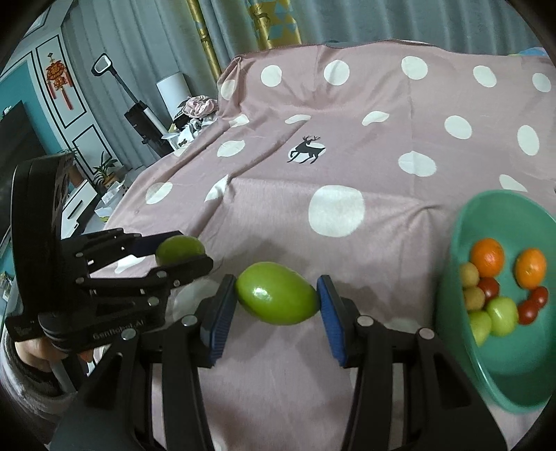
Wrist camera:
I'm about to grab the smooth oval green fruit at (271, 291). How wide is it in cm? 4
